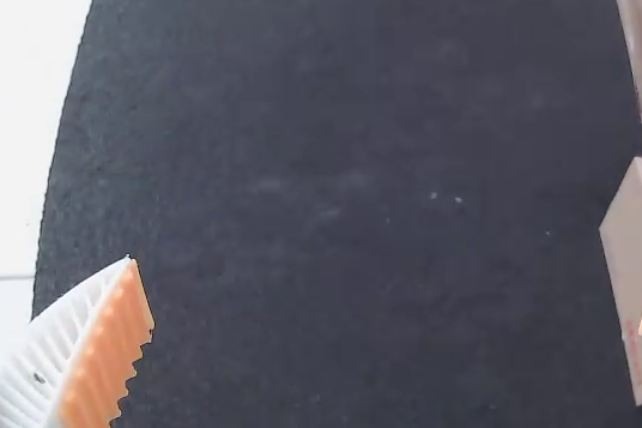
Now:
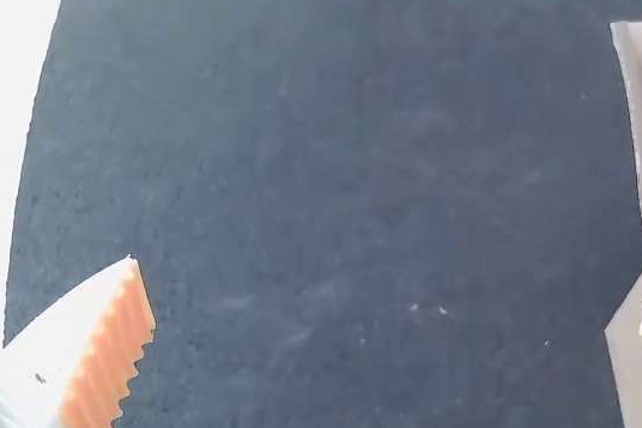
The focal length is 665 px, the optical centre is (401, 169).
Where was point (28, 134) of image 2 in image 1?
[78, 47]
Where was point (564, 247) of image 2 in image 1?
[562, 156]
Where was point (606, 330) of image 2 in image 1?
[600, 227]
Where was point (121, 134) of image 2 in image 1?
[170, 48]
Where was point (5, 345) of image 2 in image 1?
[41, 226]
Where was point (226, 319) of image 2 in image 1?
[262, 199]
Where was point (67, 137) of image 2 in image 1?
[118, 49]
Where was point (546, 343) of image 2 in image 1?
[546, 233]
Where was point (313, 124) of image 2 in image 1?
[346, 45]
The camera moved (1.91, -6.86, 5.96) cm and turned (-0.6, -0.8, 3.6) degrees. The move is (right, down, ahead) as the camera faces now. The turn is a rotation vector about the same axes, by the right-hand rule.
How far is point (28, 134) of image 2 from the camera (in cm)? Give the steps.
Match in image 1: (78, 47)
Lens distortion: too large to triangulate
Depth ~ 46.4 cm
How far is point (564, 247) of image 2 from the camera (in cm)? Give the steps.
Match in image 1: (562, 156)
Lens distortion: too large to triangulate
Depth ~ 39.4 cm
